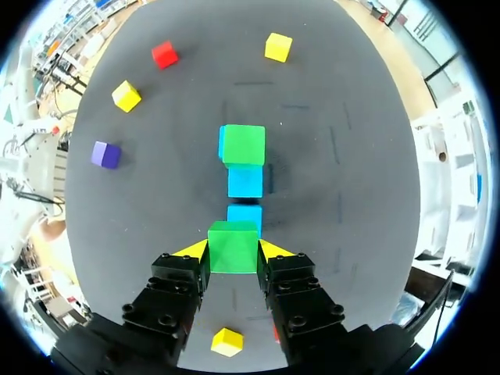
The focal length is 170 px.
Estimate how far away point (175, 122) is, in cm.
18.3
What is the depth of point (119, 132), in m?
0.187
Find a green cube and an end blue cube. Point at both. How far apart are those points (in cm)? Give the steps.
Green cube: at (232, 245), depth ≈ 9.2 cm
End blue cube: at (244, 212), depth ≈ 14.2 cm
Offset in the image plane ≈ 1.4 cm
Depth offset = 14.2 − 9.2 = 5.0 cm
Distance = √(offset in the image plane² + depth offset²) = √(1.4² + 5.0²) = 5.2 cm
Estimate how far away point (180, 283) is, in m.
0.062
